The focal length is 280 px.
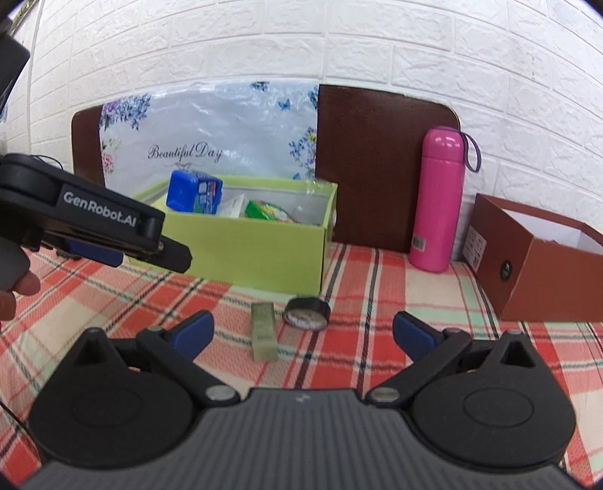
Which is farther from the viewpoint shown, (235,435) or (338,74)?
(338,74)

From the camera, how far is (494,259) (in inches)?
11.77

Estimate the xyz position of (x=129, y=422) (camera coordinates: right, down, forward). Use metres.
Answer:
(-0.035, 0.036, 0.040)

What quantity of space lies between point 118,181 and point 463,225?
684 mm

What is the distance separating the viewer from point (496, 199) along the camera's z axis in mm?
368

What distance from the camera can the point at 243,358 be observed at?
9.20 inches

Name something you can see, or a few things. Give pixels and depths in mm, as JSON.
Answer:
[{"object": "green cardboard box", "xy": [241, 244], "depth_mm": 297}, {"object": "small olive rectangular box", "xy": [264, 331], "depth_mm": 238}, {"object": "black tape roll", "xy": [306, 308], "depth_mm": 263}]

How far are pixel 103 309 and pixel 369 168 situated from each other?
402 mm

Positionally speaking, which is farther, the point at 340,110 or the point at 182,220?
the point at 340,110

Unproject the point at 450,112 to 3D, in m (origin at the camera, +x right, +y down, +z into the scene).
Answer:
(0.214, -0.191, 0.332)

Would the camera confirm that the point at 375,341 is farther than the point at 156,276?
No

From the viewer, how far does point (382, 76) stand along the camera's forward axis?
1.157 feet

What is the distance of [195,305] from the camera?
29.0 centimetres

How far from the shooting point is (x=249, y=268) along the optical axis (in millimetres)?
311

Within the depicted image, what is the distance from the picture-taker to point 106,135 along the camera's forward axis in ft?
1.529

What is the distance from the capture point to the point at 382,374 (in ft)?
0.728

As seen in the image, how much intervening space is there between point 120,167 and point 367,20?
1.785 feet

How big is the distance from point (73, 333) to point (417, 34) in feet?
1.959
